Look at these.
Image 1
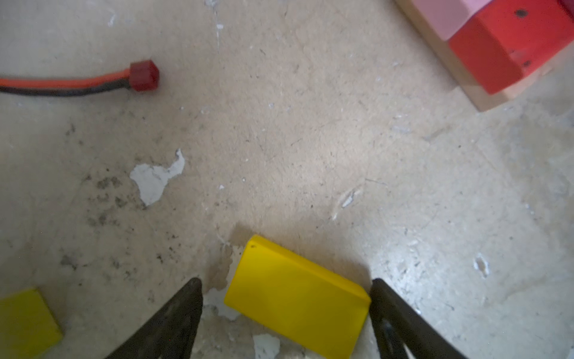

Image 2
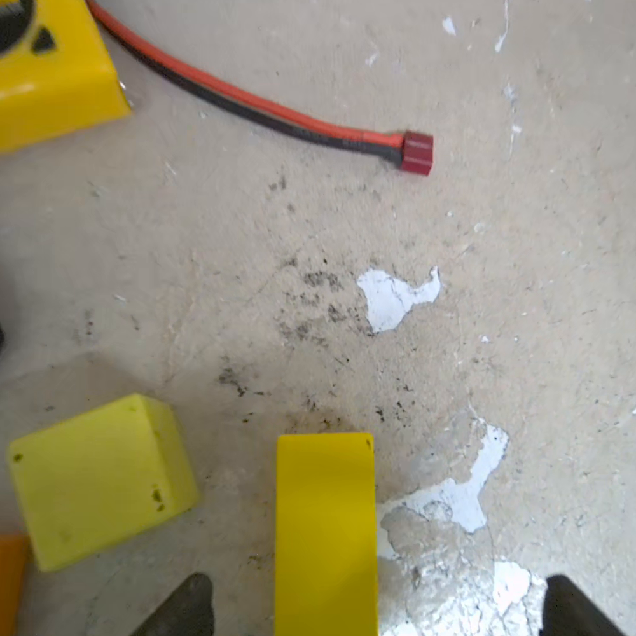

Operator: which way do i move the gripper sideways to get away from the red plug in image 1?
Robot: right
